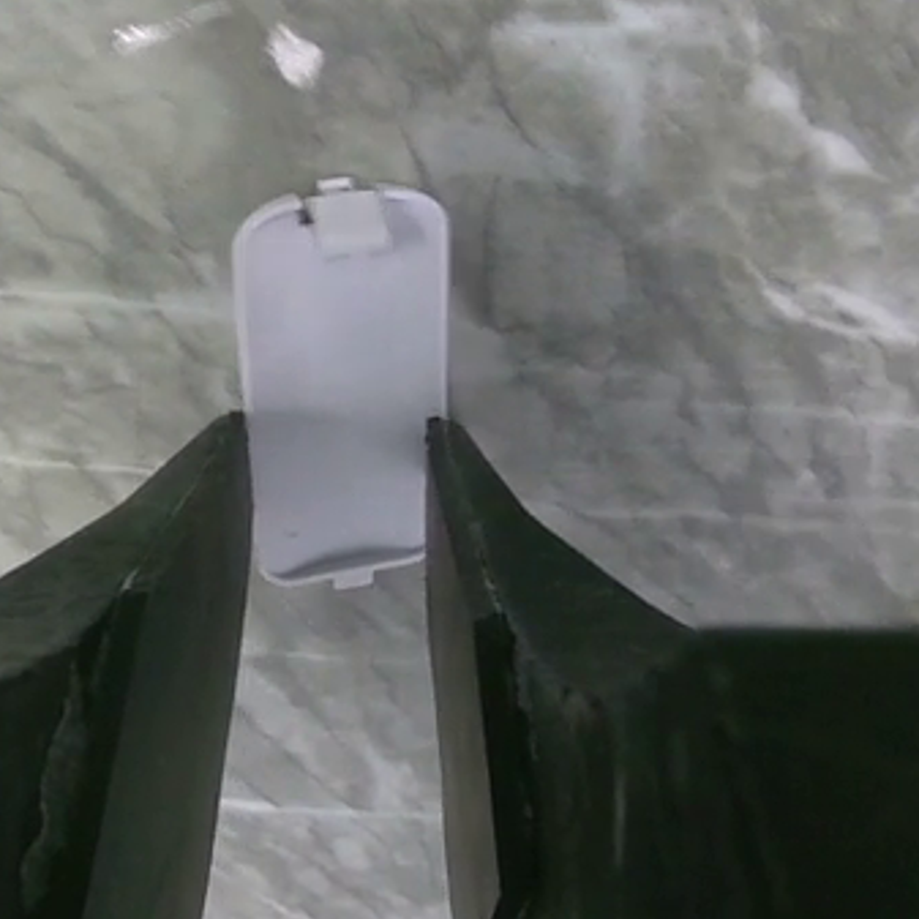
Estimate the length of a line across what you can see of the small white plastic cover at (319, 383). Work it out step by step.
Real size ≈ 2.7 cm
Opposite edges: (244, 383), (445, 383)
Size in the image = 445 − 244 = 201 px
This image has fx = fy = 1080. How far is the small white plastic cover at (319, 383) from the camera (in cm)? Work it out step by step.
Depth = focal length × real size / size in the image = 1080 × 2.7 / 201 = 14.5 cm
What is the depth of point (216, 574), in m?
0.11
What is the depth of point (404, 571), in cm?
16.6
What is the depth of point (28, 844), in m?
0.06
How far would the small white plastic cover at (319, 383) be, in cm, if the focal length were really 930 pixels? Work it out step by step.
Depth = focal length × real size / size in the image = 930 × 2.7 / 201 = 12.5 cm
